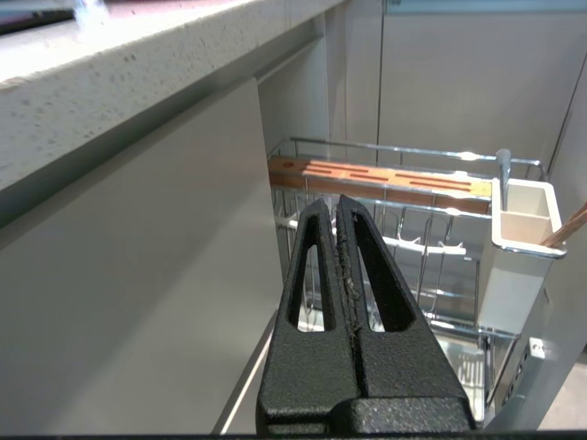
Estimate the camera's range to the spot at pixel x=231, y=296. No need to be exact.
Answer:
46 cm
How far is the caddy near x=521, y=256 from me, looking through this camera? No need to be exact.
Answer:
48 cm
Estimate the camera's range to the spot at pixel x=359, y=142. No need to be exact.
Answer:
83 cm
Estimate the distance between the camera and the spot at pixel x=515, y=205. No need to be exact.
Answer:
58 cm
As seen in the photo, which lies farther from the camera: the spot at pixel x=77, y=41 or the spot at pixel x=18, y=63?
Answer:
the spot at pixel x=77, y=41
